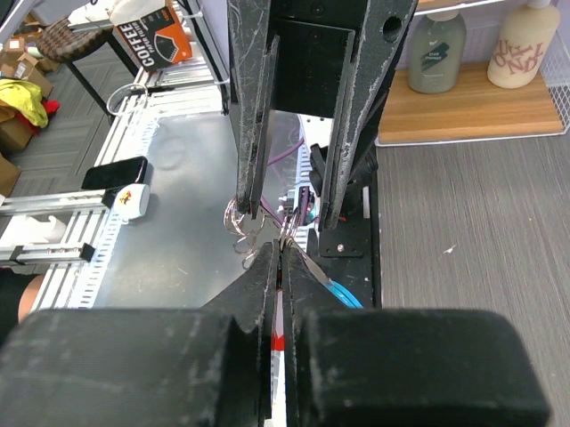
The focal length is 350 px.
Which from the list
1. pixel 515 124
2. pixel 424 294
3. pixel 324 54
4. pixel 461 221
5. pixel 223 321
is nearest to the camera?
pixel 223 321

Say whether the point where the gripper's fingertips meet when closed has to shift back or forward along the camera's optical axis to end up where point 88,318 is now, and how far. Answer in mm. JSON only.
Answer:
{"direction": "back", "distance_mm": 116}

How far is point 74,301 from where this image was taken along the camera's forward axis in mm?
602

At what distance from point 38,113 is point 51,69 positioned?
0.652m

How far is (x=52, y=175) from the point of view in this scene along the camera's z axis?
198.9cm

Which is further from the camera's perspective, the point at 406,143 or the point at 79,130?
the point at 79,130

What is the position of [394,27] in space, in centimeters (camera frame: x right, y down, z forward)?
(4.2, -7.3, 13.6)

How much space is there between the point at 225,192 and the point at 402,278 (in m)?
0.344

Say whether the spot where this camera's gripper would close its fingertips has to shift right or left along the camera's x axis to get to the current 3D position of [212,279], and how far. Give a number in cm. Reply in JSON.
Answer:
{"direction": "left", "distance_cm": 11.7}

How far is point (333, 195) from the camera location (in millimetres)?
142

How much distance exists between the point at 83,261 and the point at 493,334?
0.717m

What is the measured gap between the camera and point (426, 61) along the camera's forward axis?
600mm

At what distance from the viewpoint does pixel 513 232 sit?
1.646ft

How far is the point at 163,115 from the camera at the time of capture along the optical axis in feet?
2.652

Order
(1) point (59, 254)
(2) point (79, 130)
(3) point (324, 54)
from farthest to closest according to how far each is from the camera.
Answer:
(2) point (79, 130) → (1) point (59, 254) → (3) point (324, 54)

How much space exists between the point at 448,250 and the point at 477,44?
1.323ft

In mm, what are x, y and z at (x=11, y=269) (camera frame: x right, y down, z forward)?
(-584, 121, 731)

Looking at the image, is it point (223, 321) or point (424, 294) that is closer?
point (223, 321)

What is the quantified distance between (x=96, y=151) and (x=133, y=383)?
90.09 inches

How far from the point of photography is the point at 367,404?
0.099ft

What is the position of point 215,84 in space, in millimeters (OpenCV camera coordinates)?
(-151, -277, 746)

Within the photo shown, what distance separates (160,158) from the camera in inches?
28.93

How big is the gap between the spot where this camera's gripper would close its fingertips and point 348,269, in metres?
0.393

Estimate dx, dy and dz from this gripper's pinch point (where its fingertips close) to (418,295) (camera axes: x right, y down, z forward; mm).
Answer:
(187, 98, 337)

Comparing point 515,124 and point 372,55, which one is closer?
point 372,55

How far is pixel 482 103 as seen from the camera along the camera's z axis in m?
0.618

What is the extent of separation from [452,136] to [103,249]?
2.169 feet
